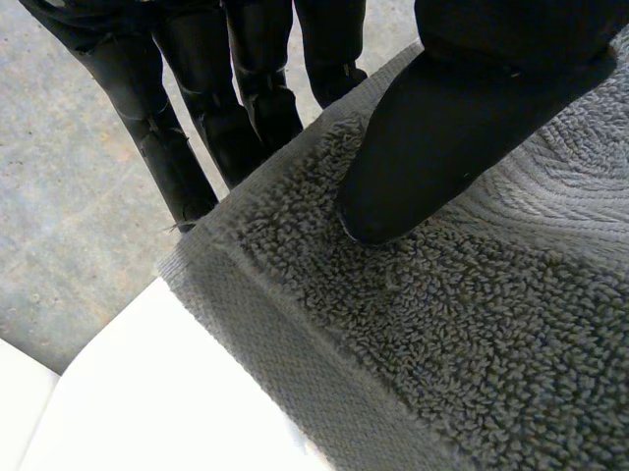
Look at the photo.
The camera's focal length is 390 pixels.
[request] What depth does the camera see point (143, 236) at?
A: 10 cm
B: 23 cm
C: 108 cm
D: 50 cm
[reply] D
[request] is point (128, 216) closer than 100 cm to the camera
A: Yes
B: No
[reply] A
[request] does point (21, 78) exceed 24 cm in distance from the camera
A: No
B: Yes
[reply] B
[request] Along the viewing direction, how far away is point (84, 302)?
A: 48 cm
B: 81 cm
[reply] A
